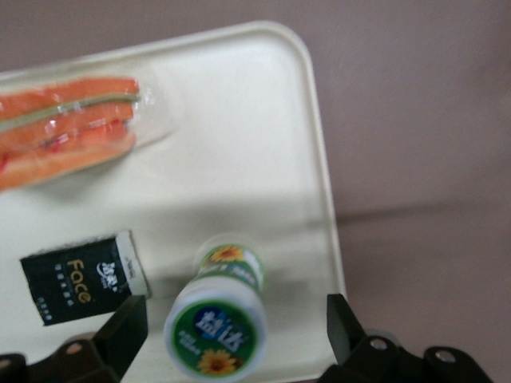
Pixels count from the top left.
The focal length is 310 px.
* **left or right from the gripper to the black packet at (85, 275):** left
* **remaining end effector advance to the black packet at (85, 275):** 5 cm
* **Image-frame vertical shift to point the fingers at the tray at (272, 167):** up
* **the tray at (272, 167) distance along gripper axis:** 8 cm
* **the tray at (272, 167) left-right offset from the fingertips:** 2 cm right
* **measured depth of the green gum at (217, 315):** 16 cm
